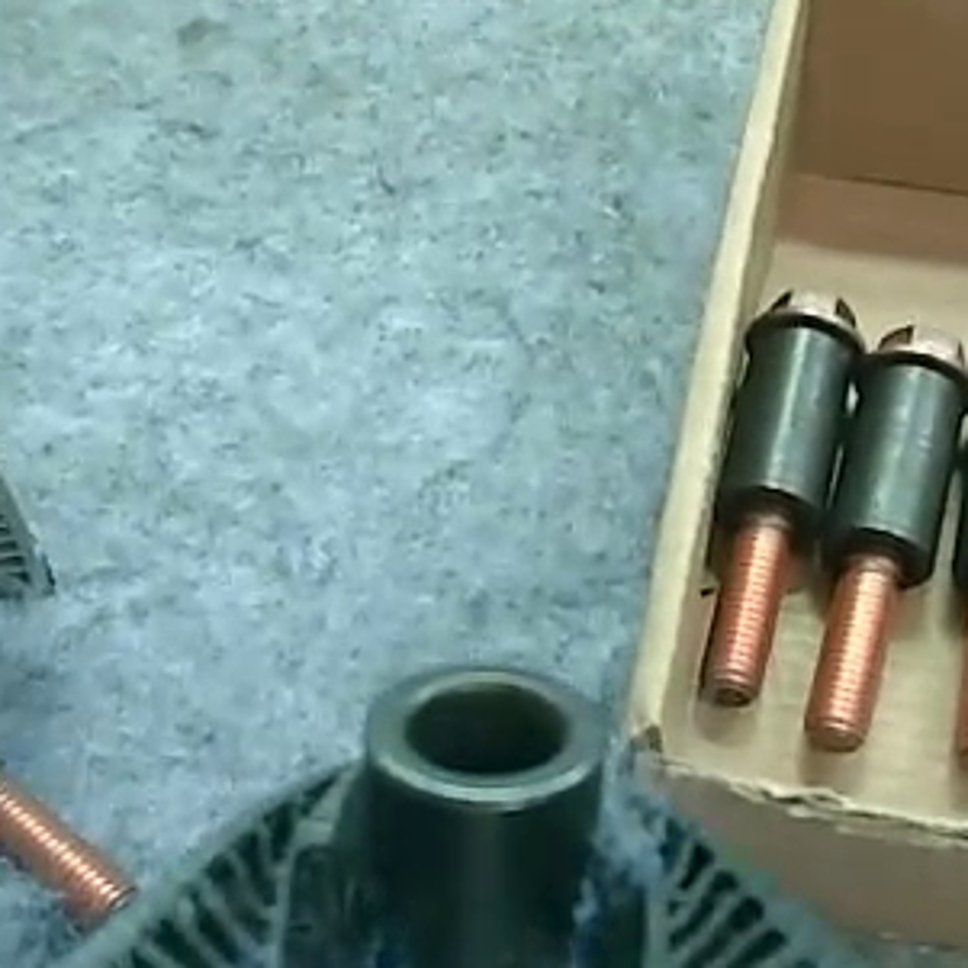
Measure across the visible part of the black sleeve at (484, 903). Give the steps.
True span ≈ 1.7 cm
Edges: (374, 893), (582, 913)
Span in the image = √((582 - 374)² + (913 - 893)²) = 209 px
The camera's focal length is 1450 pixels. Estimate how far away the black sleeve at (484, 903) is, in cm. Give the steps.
Distance from the camera = focal length × true span / span in the image = 1450 × 1.7 / 209 = 11.8 cm
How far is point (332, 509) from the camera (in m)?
0.25
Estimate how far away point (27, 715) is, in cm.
22.6
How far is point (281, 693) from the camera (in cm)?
22.8
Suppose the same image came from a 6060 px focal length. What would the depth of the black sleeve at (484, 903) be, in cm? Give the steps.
Distance from the camera = focal length × true span / span in the image = 6060 × 1.7 / 209 = 49.3 cm
